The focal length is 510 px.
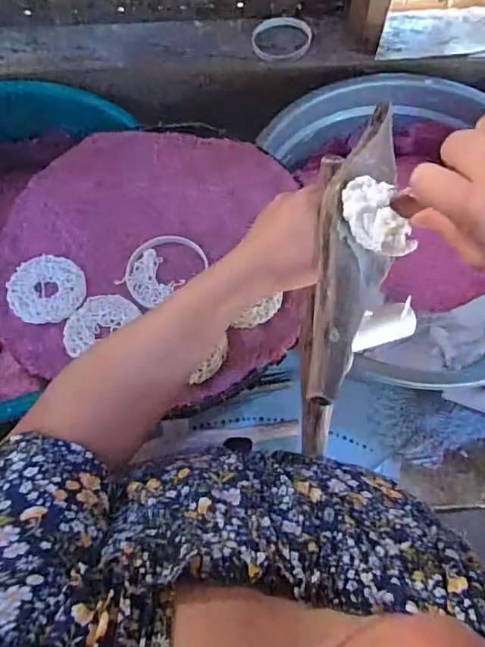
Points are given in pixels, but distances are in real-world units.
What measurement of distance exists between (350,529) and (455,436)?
0.425m

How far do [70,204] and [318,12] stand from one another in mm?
515

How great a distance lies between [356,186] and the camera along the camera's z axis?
33.8cm

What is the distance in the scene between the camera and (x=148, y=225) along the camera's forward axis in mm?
588

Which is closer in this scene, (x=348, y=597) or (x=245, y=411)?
(x=348, y=597)

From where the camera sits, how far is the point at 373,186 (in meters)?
0.338

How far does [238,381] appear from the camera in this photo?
513 mm

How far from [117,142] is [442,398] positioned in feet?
1.739

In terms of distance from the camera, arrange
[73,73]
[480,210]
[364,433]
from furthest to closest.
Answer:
[73,73] → [364,433] → [480,210]

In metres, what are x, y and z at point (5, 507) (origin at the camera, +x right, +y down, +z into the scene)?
(-0.130, 0.101, 0.283)

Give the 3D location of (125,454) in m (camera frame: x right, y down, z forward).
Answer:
(-0.083, 0.093, 0.366)

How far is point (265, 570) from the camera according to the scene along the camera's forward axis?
0.267 metres

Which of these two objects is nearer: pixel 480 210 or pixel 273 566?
pixel 480 210

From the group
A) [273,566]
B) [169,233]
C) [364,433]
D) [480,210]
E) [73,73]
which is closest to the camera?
[480,210]

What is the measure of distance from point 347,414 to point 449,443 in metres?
0.134

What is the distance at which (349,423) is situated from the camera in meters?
0.673

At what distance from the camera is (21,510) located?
282mm

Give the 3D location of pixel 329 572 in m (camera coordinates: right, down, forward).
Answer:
(0.047, 0.134, 0.277)

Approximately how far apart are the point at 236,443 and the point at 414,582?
30.3cm

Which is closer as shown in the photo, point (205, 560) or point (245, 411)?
point (205, 560)

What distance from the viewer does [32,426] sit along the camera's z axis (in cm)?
34.4

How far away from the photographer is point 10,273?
558mm

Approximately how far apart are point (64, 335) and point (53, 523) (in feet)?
0.942
